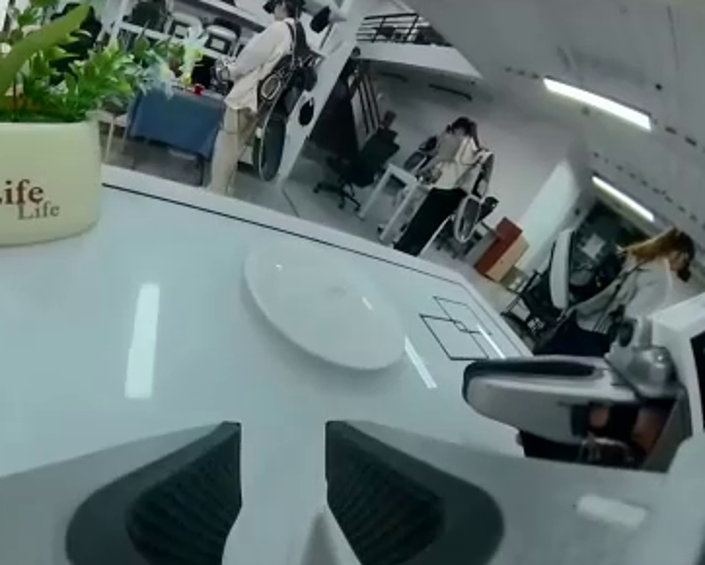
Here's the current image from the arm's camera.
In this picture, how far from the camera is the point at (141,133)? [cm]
Roughly 146.5 cm.
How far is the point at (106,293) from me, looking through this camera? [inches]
Its depth is about 5.3 in.
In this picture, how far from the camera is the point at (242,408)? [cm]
About 13.8 cm.
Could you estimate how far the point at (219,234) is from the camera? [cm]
The depth is 24.8 cm.
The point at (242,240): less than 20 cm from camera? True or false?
false
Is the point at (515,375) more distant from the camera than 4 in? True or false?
true
